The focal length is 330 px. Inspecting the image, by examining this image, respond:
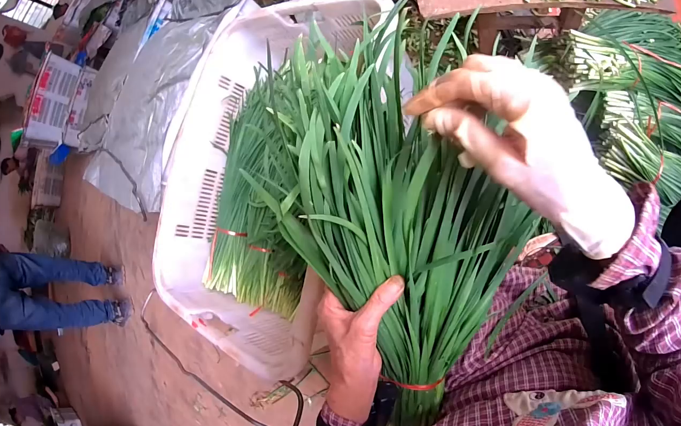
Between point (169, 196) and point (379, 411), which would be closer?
point (379, 411)

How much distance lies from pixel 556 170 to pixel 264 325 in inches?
25.11

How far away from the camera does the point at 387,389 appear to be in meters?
0.341

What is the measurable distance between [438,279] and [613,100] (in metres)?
0.507

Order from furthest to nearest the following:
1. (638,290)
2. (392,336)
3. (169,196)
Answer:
(169,196) → (392,336) → (638,290)

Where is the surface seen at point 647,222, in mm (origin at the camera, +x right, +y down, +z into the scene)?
(191, 4, 138)

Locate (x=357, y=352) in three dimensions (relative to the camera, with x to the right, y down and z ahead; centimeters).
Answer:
(1.4, 13.1, 29.1)

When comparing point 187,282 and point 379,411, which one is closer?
point 379,411

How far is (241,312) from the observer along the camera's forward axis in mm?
690

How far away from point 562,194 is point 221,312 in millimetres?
686

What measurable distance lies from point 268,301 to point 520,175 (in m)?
0.660

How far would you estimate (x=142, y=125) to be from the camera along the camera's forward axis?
75.4 cm

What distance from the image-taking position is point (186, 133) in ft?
2.305

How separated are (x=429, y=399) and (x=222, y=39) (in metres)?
0.834

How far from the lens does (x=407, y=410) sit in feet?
1.124

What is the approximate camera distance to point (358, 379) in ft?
0.948

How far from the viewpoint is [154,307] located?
1.279m

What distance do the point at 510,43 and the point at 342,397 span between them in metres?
0.834

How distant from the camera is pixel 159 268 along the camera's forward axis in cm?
69.1

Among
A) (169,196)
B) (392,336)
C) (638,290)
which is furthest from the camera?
(169,196)

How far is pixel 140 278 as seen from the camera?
4.675 ft

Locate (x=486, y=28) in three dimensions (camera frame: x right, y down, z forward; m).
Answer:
(0.283, -0.383, 0.544)

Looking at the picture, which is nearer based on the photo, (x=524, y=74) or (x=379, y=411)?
(x=524, y=74)
